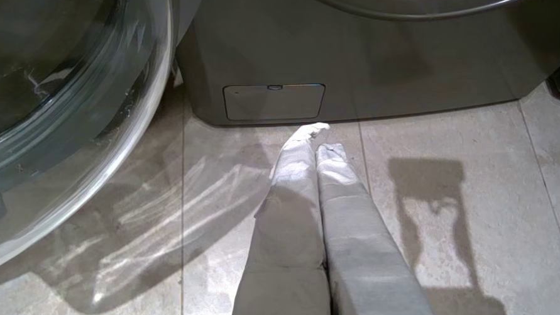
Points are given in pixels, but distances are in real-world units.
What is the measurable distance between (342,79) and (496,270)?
42.8 cm

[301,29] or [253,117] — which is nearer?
[301,29]

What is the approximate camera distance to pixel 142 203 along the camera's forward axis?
728 mm

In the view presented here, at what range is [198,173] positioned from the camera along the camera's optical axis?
756 millimetres

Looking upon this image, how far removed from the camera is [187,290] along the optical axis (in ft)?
2.187

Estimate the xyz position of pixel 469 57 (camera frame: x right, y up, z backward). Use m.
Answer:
(0.301, 0.158, -0.650)

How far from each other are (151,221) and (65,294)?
0.584 ft

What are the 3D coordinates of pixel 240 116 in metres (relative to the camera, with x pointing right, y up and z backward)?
(-0.071, 0.074, -0.744)

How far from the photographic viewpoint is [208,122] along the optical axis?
779 mm

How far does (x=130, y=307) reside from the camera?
64.9 cm

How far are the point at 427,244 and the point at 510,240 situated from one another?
0.157 m

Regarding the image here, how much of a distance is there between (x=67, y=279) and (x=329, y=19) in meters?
0.579

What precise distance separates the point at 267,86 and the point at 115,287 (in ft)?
1.358

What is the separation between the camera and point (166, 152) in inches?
30.37

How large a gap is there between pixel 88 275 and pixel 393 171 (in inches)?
22.40

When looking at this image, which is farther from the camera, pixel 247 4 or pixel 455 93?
pixel 455 93

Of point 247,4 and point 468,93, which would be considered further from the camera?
point 468,93

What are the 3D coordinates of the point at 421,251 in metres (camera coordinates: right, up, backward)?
(0.248, -0.165, -0.708)

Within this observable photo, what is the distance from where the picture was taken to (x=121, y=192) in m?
0.735

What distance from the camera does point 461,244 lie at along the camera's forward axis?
2.363ft

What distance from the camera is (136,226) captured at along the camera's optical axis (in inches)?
27.92
